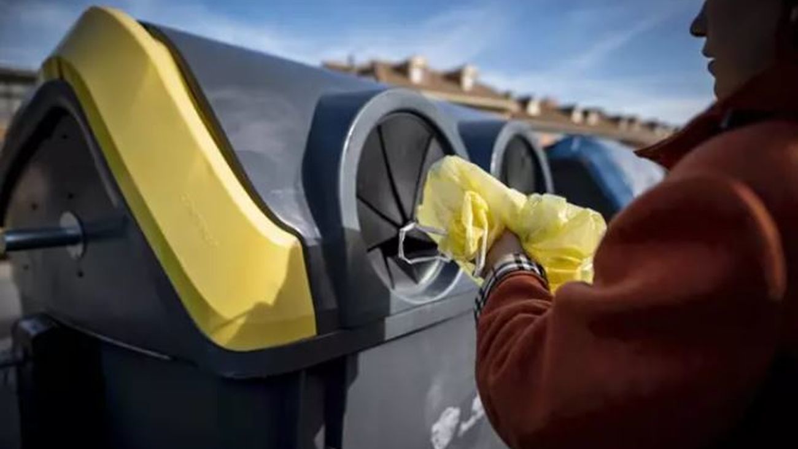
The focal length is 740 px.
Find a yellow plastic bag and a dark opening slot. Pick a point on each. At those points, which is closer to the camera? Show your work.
Yellow plastic bag: pixel (512, 210), depth ≈ 138.9 cm
Dark opening slot: pixel (396, 196), depth ≈ 184.4 cm
Compare the depths: 138.9 < 184.4
Closer: yellow plastic bag
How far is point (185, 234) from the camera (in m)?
1.457
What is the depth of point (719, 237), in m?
0.975
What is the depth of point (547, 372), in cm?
107.4
